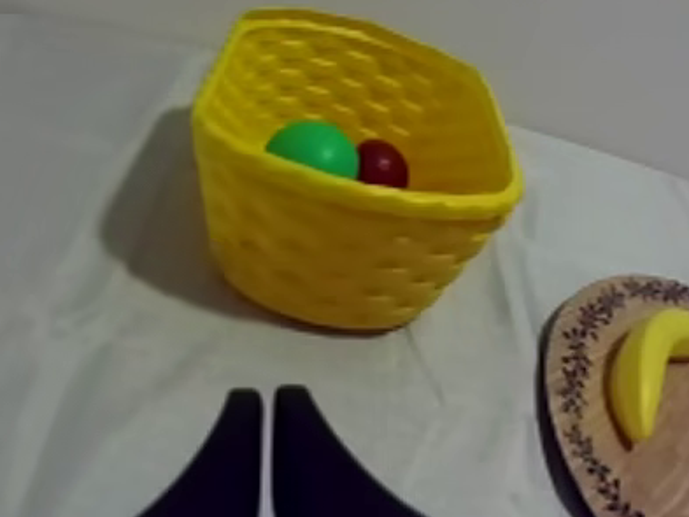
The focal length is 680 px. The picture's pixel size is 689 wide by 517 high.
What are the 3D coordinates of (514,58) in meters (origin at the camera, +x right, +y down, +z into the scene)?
(0.188, -0.213, 0.699)

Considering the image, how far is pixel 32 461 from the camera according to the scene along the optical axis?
28.7cm

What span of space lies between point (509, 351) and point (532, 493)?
0.361 feet

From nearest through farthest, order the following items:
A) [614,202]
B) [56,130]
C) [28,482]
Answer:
[28,482]
[56,130]
[614,202]

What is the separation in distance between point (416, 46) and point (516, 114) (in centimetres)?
25.1

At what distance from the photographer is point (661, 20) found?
25.73 inches

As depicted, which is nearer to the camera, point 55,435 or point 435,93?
point 55,435

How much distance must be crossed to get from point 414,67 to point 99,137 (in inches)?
10.23

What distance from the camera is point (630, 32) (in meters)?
0.666

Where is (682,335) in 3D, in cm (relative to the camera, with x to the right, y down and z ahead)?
(25.0, 5.7, 45.2)

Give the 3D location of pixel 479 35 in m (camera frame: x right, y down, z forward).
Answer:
(0.148, -0.234, 0.687)

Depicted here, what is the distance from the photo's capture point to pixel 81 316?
14.43 inches

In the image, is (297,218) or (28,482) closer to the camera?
(28,482)

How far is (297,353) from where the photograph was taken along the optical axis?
0.386 metres

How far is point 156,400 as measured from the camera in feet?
1.100

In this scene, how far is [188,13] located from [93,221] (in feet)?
1.169

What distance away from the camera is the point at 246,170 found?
0.334m

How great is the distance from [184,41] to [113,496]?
54.5 centimetres

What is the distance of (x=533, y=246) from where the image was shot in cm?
53.7

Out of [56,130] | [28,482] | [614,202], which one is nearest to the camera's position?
[28,482]

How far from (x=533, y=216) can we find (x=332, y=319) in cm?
25.7

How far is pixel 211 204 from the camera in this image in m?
0.376

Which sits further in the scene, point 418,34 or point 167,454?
point 418,34
